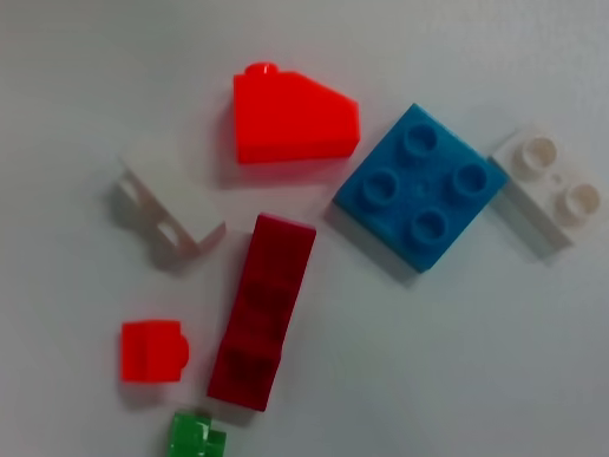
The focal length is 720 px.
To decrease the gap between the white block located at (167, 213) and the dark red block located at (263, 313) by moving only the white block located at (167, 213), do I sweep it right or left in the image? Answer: Right.
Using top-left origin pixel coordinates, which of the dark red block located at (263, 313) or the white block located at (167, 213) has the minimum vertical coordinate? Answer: The white block.
